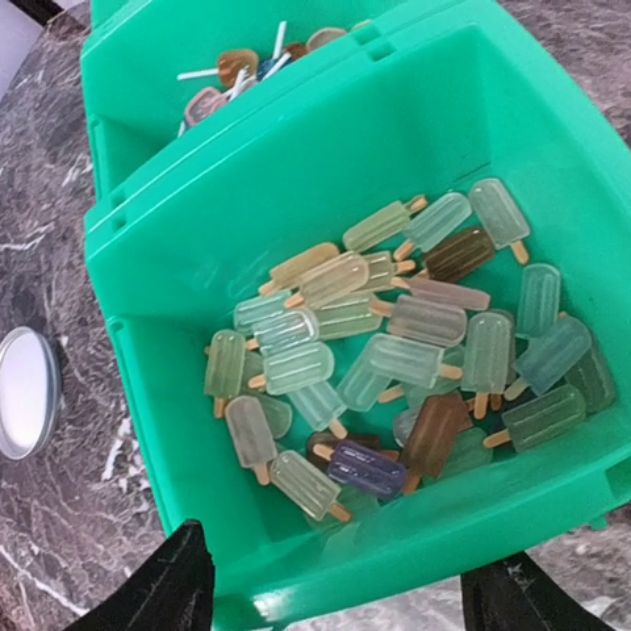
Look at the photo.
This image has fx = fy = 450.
> To blur out the part of the green three-compartment bin @ column 437, row 99 for privacy, which half of the image can stay sharp, right or left? Return JSON.
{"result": "left"}
> Answer true or false: in the wrist camera view, the gripper is to the right of the lid. Return JSON.
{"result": "true"}
> To extend this photo's scene beyond the lid, continuing away from the gripper, should I add canvas on the left or right edge? Return JSON.
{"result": "left"}
